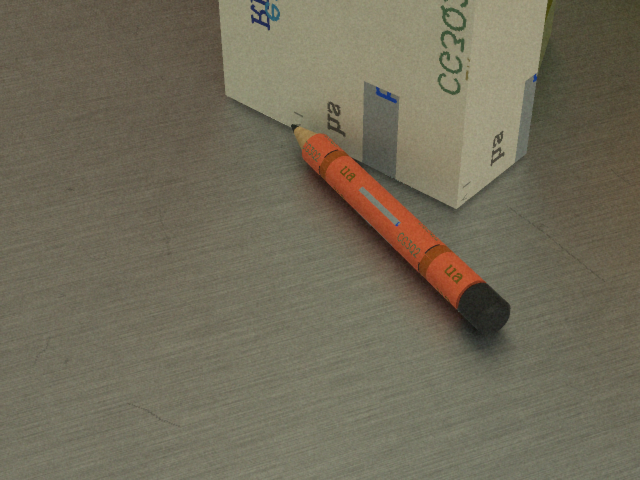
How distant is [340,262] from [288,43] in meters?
0.075

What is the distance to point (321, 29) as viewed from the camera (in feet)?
1.059

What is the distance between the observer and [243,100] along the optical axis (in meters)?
0.366

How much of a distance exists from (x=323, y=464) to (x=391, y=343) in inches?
1.68

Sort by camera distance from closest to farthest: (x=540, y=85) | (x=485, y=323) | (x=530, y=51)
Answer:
(x=485, y=323), (x=530, y=51), (x=540, y=85)

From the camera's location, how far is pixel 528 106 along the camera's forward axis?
33.0 centimetres

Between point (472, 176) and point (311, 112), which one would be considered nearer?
point (472, 176)

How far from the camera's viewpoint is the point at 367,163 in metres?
0.339

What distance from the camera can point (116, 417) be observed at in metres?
0.262

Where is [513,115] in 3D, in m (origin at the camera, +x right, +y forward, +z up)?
(0.058, 0.324, 0.037)

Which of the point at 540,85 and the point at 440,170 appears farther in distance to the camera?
the point at 540,85

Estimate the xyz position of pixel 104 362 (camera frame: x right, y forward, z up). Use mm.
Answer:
(-54, 276, -31)

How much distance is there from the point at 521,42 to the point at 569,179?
49mm

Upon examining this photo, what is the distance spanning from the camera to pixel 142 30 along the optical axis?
0.408m

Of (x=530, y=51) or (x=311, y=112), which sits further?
(x=311, y=112)

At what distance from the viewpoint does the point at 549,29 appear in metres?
0.390

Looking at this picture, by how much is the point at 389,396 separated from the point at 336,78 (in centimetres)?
10.8

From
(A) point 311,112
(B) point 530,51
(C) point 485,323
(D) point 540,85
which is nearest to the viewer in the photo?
(C) point 485,323

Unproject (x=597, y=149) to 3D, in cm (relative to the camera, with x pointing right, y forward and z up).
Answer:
(8.8, 34.6, 2.9)

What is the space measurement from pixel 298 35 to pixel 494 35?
0.214ft

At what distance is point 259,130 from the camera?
35.6 cm

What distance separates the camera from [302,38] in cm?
33.0

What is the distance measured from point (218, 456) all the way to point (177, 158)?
0.121 meters
